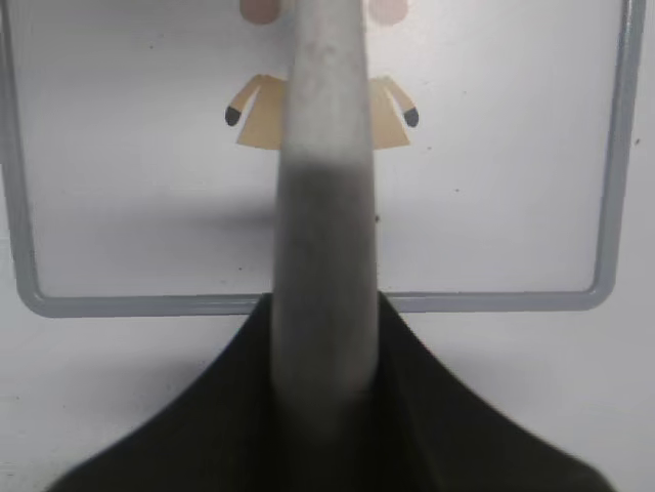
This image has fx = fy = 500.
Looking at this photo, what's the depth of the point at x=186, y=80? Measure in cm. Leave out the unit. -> 17.7
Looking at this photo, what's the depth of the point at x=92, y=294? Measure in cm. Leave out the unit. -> 19.3
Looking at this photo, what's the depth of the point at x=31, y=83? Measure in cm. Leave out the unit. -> 17.8
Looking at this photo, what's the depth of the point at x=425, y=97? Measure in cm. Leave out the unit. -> 18.0
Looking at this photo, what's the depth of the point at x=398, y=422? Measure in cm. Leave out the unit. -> 7.0
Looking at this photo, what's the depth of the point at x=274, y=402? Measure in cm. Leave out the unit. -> 8.5
